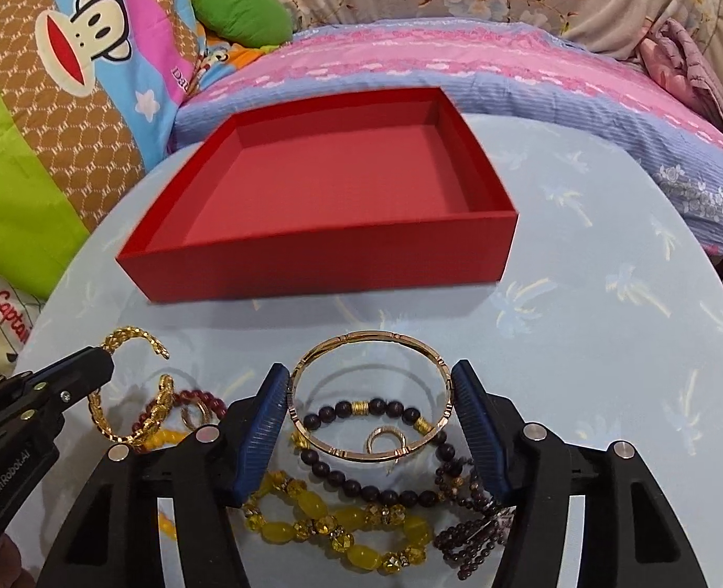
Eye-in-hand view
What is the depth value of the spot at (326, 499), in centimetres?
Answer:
About 12.0 cm from the camera.
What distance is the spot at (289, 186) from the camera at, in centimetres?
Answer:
Approximately 27.1 cm.
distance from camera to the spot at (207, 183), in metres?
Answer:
I'd say 0.275 m.
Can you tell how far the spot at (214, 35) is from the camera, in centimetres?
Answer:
Roughly 63.1 cm from the viewpoint.
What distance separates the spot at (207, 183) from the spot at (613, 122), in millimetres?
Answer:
The distance is about 523 mm.
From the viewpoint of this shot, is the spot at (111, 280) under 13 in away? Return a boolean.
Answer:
true
